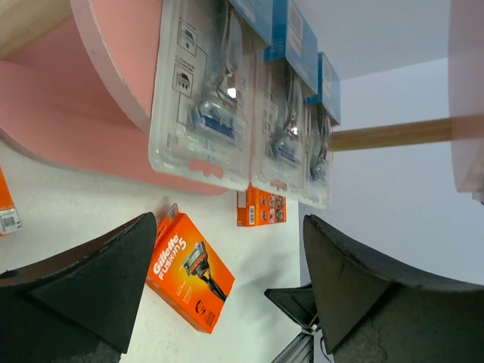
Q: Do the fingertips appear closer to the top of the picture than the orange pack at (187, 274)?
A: Yes.
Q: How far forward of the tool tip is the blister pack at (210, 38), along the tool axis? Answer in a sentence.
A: The forward offset of the blister pack at (210, 38) from the gripper's fingertips along the approach axis is 12.2 cm.
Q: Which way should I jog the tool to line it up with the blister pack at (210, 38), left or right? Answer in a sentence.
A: To grasp the blister pack at (210, 38), the jaws have to slide left.
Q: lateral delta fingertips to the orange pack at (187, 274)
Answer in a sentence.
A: The left-right offset of the orange pack at (187, 274) with respect to the end effector is 7.2 cm left.
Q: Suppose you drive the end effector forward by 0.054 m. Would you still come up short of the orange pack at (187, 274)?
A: yes
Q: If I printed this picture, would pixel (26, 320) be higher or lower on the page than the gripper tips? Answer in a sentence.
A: Pixel (26, 320) is lower in the picture.
